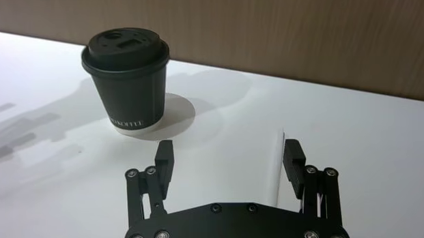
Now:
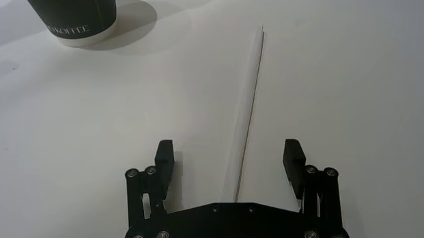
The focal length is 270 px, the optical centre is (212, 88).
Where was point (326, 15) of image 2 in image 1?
[337, 119]
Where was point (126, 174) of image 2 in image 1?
on the gripper
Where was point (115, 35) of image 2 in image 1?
[161, 127]
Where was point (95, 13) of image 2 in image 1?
[151, 112]
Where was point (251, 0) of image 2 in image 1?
[273, 102]
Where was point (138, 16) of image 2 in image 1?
[180, 110]
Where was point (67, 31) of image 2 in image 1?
[126, 124]
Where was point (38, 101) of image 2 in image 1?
[99, 183]
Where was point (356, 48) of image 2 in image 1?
[363, 152]
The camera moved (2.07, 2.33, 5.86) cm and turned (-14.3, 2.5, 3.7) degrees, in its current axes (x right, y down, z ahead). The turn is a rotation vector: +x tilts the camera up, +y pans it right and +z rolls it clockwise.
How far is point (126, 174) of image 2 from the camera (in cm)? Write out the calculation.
Match in image 1: it moves with the camera, so can't triangulate
Depth ≈ 14.5 cm
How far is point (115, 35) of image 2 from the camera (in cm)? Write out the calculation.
Match in image 1: (161, 127)
Lens distortion: small
With the camera's turn undone = (161, 127) rotated by (14.3, -2.5, -3.7) degrees = (149, 63)
Parallax in x = 149 - 115 = 34 px
Pixels from centre = 149 - 212 = -63 px
Depth = (focal length · move right - pixels from centre · move ahead) / parallax = (270 · 2.07 - (-63) · 5.86) / 34 = (558.9 - (-369.18)) / 34 = 928.08 / 34 = 27.3 cm
